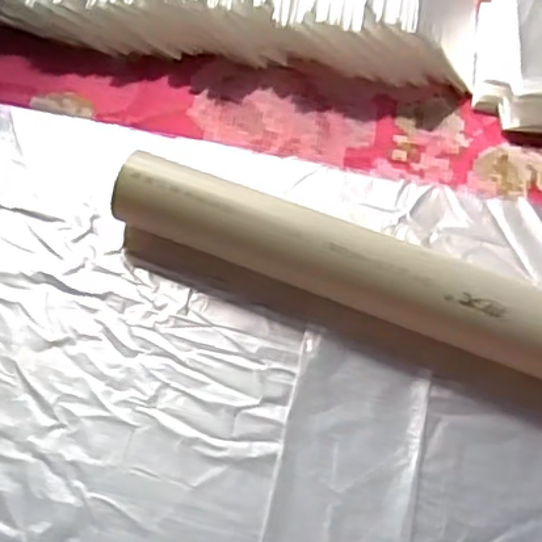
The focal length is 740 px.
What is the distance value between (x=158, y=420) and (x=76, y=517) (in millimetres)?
56

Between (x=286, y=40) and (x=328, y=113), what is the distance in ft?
0.160

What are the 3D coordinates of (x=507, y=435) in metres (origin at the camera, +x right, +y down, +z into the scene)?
(0.108, 0.075, 0.354)

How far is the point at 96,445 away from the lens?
34.0 cm

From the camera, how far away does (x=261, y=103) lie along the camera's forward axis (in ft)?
1.447

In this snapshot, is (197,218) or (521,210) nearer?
(197,218)

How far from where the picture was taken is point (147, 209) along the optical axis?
14.39 inches

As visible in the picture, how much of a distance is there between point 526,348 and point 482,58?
0.664ft

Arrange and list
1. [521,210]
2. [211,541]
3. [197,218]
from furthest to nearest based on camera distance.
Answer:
[521,210], [197,218], [211,541]

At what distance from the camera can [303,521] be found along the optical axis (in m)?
0.330

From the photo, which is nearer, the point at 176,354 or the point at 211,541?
the point at 211,541

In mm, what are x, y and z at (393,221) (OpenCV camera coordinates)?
(65, -27, 408)

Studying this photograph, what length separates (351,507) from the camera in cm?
33.4

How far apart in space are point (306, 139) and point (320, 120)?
17mm

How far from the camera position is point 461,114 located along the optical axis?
445mm

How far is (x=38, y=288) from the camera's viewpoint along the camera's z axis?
377mm

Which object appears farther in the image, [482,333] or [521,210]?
[521,210]

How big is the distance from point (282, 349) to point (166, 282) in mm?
71

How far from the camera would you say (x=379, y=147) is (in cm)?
43.0

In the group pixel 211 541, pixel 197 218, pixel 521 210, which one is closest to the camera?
pixel 211 541

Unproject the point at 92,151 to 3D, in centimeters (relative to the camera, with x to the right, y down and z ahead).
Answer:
(-10.2, -6.8, 41.5)

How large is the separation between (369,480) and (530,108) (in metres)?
0.229

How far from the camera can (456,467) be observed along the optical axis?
1.130 feet
